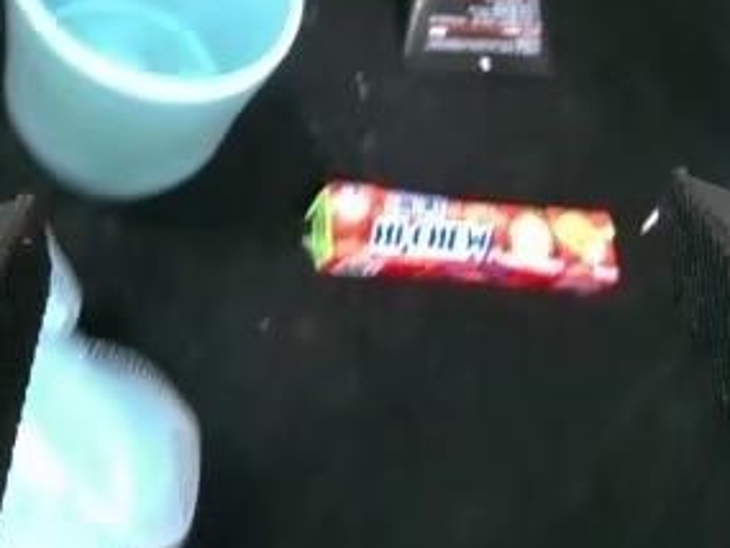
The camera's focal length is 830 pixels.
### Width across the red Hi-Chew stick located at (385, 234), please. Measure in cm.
Around 2.9 centimeters across.

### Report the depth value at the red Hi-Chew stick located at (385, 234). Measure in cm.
Roughly 29.9 centimeters.

